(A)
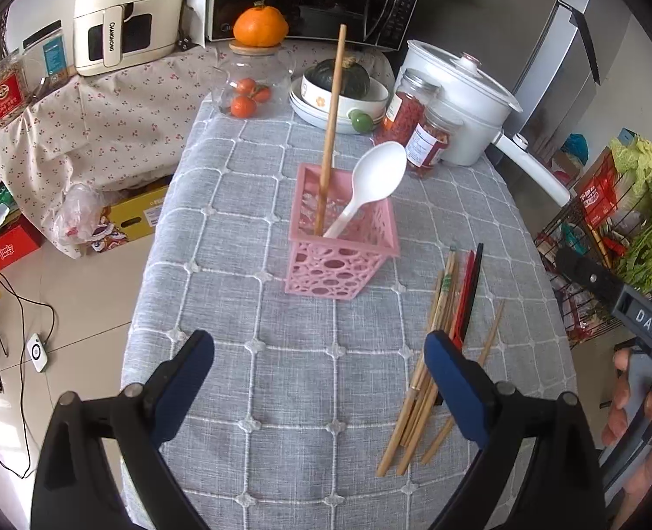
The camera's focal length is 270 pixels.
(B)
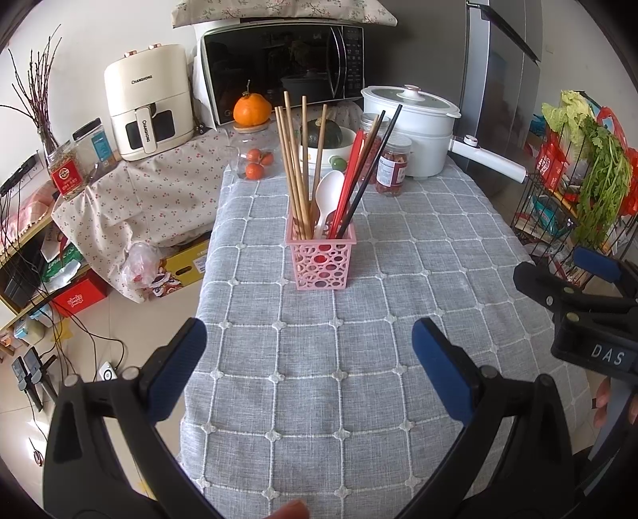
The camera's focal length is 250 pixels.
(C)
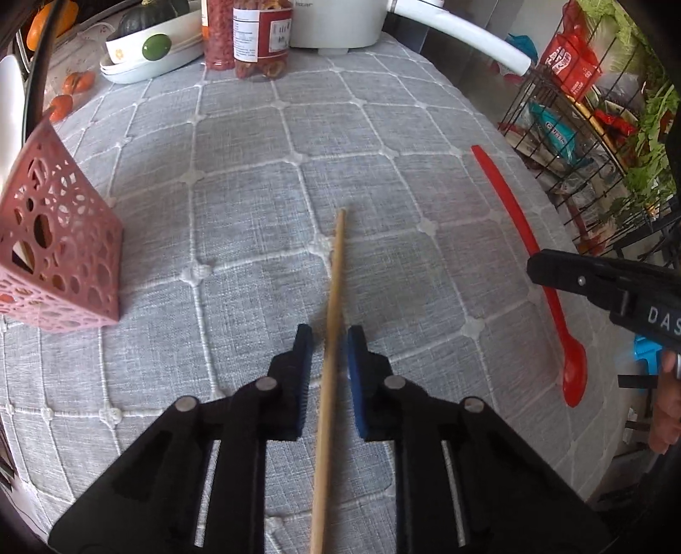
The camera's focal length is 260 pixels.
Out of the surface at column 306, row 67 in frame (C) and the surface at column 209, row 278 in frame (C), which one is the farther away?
The surface at column 306, row 67 in frame (C).
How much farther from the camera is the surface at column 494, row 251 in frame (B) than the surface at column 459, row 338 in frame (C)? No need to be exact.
9 in.
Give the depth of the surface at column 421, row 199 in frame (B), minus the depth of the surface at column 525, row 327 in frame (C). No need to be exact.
13 in.
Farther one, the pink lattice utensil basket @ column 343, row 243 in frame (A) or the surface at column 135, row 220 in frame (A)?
The surface at column 135, row 220 in frame (A).
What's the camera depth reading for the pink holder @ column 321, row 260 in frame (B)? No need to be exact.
About 11 in.
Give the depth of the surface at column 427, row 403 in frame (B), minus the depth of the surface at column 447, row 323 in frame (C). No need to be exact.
3 in.
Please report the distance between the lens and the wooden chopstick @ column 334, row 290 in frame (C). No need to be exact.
About 5 in.
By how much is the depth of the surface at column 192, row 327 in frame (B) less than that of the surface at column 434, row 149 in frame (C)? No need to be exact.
4 in.
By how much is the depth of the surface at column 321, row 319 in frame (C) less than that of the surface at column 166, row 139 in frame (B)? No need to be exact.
15 in.
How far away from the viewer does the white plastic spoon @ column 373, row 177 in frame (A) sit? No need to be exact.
About 8 in.
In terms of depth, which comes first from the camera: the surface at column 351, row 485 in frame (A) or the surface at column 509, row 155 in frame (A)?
The surface at column 351, row 485 in frame (A).
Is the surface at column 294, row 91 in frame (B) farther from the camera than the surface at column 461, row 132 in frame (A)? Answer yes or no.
Yes.
